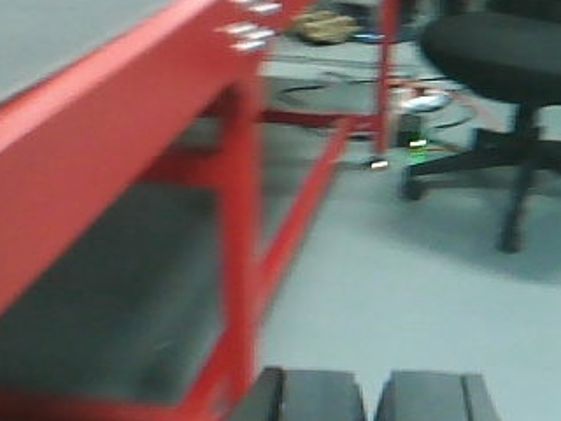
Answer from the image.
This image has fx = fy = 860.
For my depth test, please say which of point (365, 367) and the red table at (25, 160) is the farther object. point (365, 367)
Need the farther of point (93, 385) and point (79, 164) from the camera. point (93, 385)
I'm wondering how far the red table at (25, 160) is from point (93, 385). 114.8cm
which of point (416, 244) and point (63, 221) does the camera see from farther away point (416, 244)
